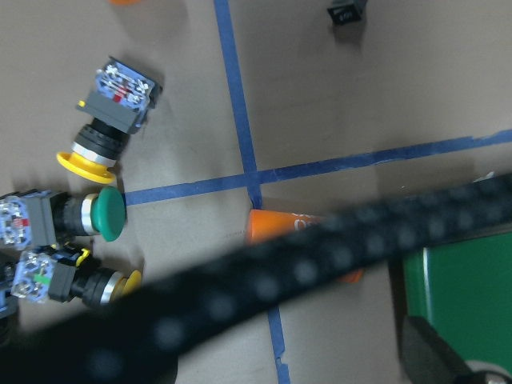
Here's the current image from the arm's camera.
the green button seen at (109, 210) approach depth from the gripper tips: 9.4 cm
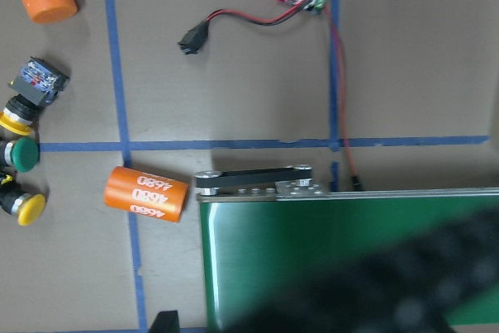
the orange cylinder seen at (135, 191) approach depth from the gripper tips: 24.8 cm
